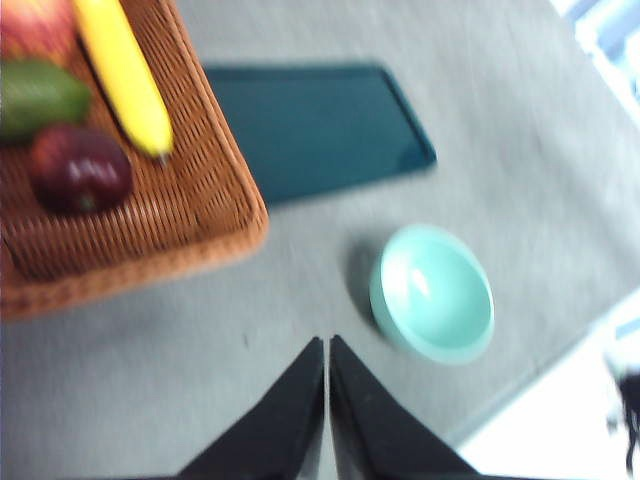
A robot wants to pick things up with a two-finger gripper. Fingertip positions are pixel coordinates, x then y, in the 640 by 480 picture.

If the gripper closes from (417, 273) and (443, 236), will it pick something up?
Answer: Yes

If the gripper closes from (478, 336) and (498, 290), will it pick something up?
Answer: No

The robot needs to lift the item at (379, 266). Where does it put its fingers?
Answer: [[426, 309], [457, 370]]

